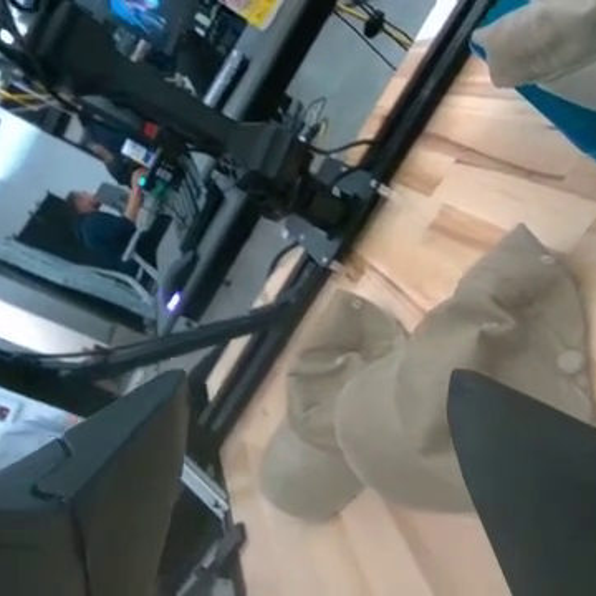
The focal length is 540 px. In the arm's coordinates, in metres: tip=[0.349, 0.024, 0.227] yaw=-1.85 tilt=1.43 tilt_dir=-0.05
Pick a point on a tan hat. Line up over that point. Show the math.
Tan hat: pixel (312, 485)
Spot straight below the gripper: right of the image
Gap right in the image: about -0.268 m
Gap up in the image: about 0.214 m
Image right, in the arm's axes = (cos(yaw), sin(yaw)) = (cos(-1.85), sin(-1.85)) = (-0.276, -0.961)
Image up, in the arm's axes = (-sin(yaw), cos(yaw)) = (0.961, -0.276)
Move = gap right * image right + gap up * image up = -0.268 * (-0.276, -0.961) + 0.214 * (0.961, -0.276) = (0.280, 0.198) m
Goal = tip + move = (0.349, 0.024) + (0.280, 0.198) = (0.629, 0.222) m
Length of the move = sqrt(0.280^2 + 0.198^2) = 0.343 m
Lined up before the move (within 0.02 m)? 0.343 >= 0.02, so no
